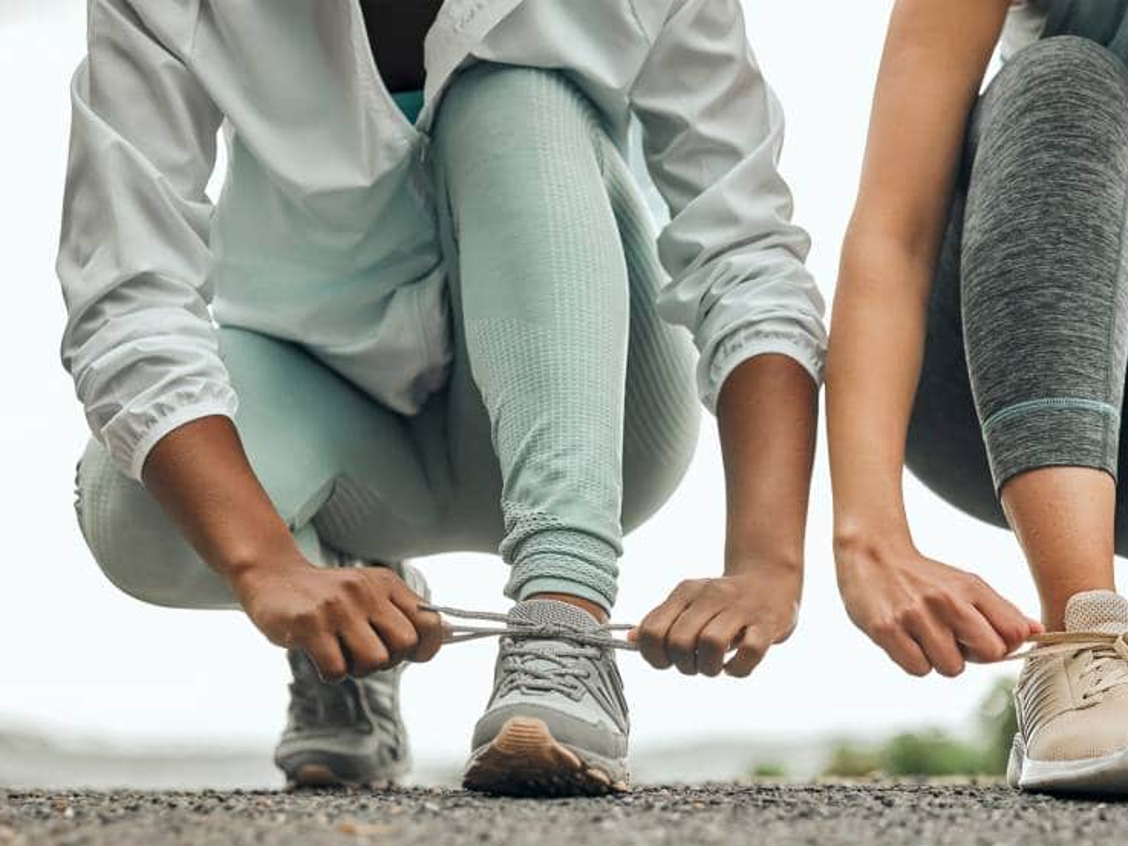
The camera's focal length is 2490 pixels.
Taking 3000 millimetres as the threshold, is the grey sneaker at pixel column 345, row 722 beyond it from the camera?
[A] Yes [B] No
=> [B] No
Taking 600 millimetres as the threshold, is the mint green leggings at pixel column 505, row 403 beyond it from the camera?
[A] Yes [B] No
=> [A] Yes
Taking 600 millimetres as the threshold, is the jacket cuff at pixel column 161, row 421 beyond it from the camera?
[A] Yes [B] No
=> [A] Yes
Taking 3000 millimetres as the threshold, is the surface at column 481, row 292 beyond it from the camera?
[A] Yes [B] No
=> [B] No
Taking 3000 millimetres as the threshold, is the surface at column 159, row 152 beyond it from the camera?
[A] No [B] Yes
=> [A] No
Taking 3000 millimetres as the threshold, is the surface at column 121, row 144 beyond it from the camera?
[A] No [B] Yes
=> [A] No
